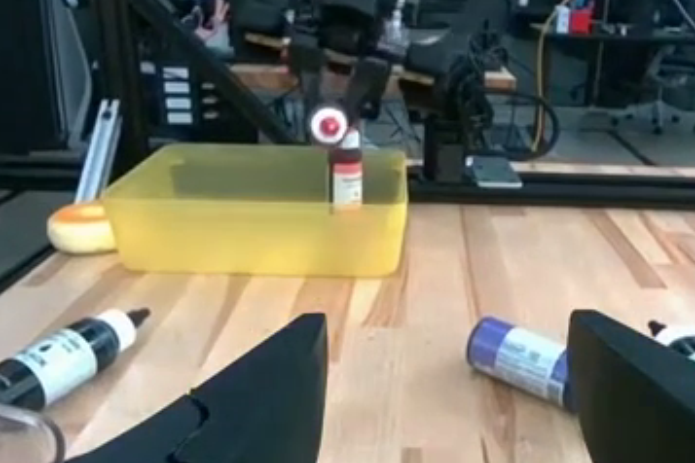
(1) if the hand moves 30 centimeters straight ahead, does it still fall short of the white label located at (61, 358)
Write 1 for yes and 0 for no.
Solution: 0
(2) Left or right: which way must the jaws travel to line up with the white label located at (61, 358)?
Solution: left
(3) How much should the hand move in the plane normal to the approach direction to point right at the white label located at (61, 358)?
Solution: 21.0 centimeters to the left; 13.8 centimeters down
